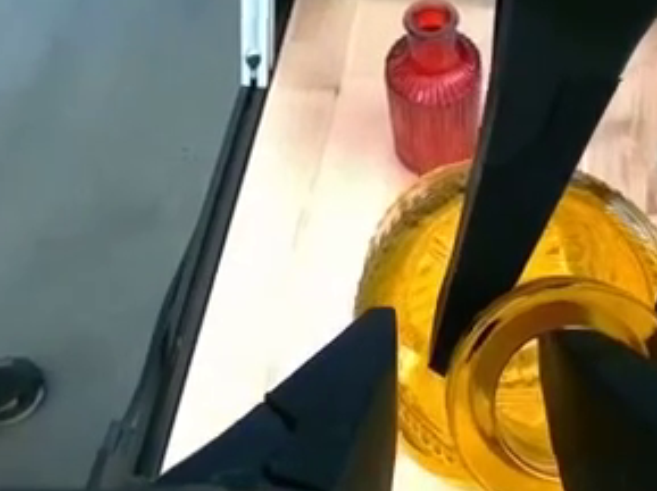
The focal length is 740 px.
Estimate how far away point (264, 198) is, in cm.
45.4
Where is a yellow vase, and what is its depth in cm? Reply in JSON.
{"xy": [473, 412], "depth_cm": 10.9}
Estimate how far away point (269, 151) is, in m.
0.470
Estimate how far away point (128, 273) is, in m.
1.227
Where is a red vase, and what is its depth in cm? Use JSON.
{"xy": [433, 60], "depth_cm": 39.5}
